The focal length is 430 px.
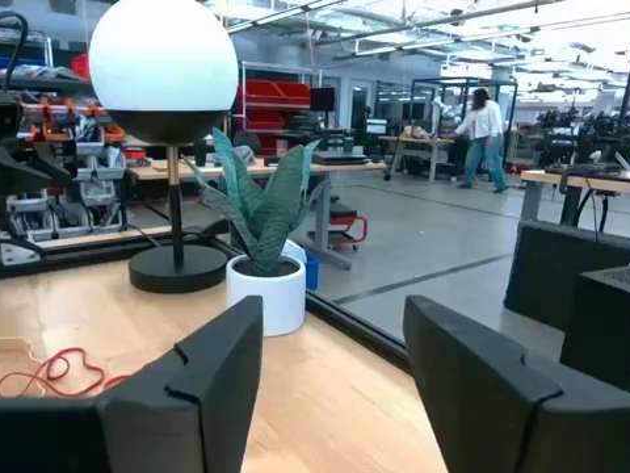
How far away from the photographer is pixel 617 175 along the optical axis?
2068mm

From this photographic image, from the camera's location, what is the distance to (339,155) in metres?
3.071

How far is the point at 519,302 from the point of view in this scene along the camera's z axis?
2.546 m

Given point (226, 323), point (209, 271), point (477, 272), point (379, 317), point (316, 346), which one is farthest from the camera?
point (477, 272)

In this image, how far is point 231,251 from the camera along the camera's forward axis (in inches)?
28.91

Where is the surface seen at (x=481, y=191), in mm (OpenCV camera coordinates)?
(2230, -610, 5867)

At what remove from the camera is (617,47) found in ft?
17.892

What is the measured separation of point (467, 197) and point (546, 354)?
3599mm

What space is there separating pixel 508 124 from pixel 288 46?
10.057ft

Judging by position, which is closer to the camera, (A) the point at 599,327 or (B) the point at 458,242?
(A) the point at 599,327

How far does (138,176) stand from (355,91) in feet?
13.313

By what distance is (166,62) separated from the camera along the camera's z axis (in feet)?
1.671

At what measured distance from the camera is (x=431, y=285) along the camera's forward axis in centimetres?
288.4

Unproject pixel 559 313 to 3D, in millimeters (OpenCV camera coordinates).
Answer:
(1303, 411, 2331)

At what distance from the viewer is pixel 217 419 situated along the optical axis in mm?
66

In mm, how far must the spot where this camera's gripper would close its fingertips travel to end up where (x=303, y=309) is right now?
422

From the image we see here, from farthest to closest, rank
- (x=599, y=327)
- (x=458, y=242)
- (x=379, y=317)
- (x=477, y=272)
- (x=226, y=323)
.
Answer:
(x=458, y=242) > (x=477, y=272) > (x=379, y=317) > (x=599, y=327) > (x=226, y=323)

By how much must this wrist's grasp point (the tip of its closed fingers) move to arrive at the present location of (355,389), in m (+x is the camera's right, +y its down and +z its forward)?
(0.034, 0.127, 0.299)

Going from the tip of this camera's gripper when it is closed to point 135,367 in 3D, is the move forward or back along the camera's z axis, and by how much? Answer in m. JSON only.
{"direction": "forward", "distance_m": 0.311}

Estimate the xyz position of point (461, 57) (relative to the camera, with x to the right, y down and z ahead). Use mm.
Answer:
(1899, -2337, 5651)

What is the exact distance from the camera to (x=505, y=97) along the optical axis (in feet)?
19.039

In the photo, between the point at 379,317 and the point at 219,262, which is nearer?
the point at 219,262

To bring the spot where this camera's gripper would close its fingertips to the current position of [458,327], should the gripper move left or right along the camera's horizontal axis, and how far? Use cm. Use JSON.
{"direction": "right", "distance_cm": 2.4}

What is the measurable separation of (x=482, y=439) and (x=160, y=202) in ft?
12.516

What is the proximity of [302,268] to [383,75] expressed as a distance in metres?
5.677

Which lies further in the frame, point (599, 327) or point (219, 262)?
point (599, 327)

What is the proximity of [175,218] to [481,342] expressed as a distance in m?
0.613
